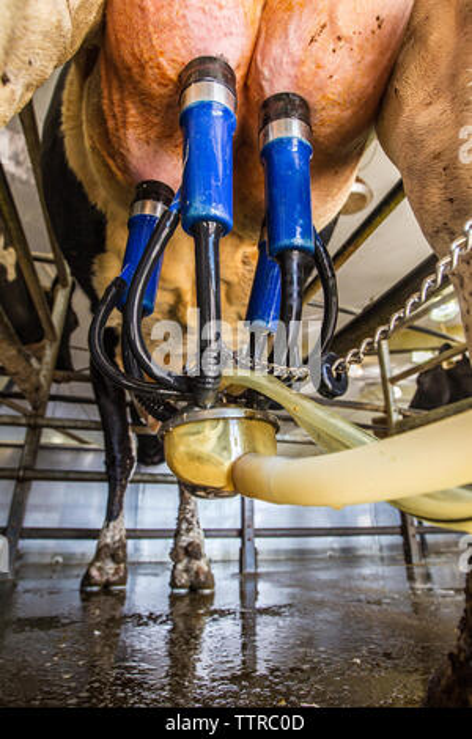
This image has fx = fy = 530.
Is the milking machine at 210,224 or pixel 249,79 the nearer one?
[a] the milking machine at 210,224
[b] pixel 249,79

a

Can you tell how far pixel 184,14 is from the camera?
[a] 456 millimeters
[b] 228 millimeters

a

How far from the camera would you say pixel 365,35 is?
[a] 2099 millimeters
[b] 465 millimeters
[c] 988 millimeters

b

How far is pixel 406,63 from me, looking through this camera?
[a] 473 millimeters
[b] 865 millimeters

a

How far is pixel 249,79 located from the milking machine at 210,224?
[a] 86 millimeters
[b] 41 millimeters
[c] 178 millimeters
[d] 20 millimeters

c

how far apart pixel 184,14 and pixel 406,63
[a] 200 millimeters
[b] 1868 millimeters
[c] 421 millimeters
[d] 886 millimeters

a

